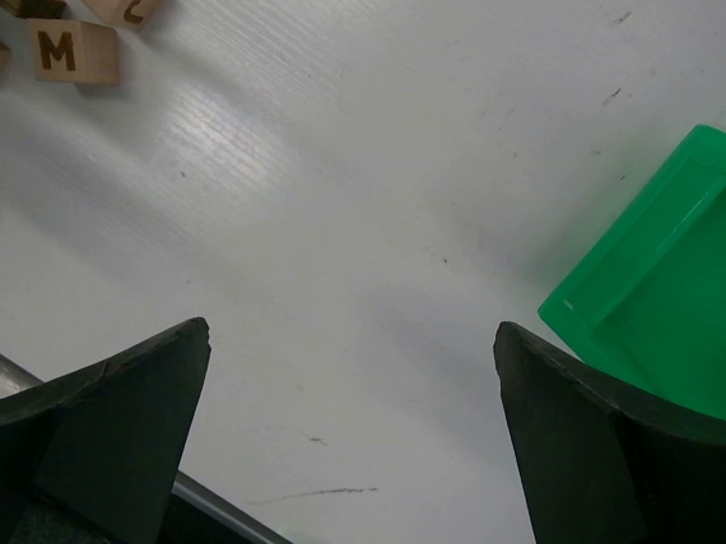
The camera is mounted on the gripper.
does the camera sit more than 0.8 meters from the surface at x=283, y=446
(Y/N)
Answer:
N.
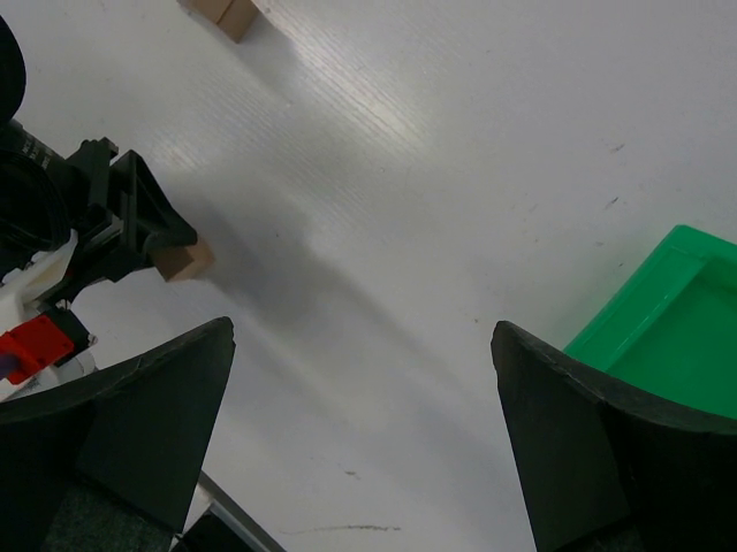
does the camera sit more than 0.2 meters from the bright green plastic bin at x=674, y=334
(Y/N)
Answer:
Y.
